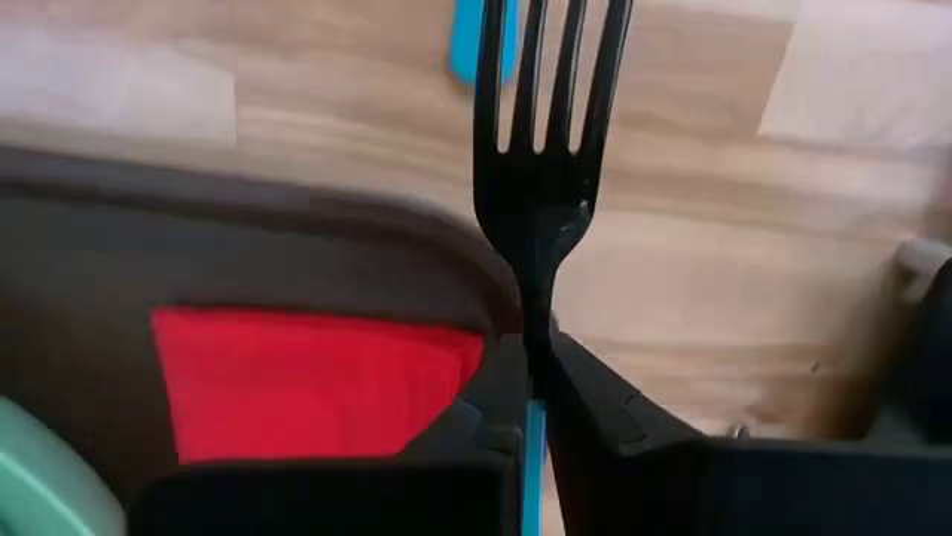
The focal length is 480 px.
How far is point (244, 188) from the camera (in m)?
0.163
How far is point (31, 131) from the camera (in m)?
0.156
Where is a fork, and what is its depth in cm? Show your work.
Pixel: (533, 186)
Endpoints: (473, 173), (597, 189)
Span in the image = sqrt((597 - 473)**2 + (189 - 173)**2) = 125 px
Real span ~ 2.7 cm
Distance = focal length * real span / span in the image = 480 * 2.7 / 125 = 10.4 cm
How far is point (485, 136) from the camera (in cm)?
10.6
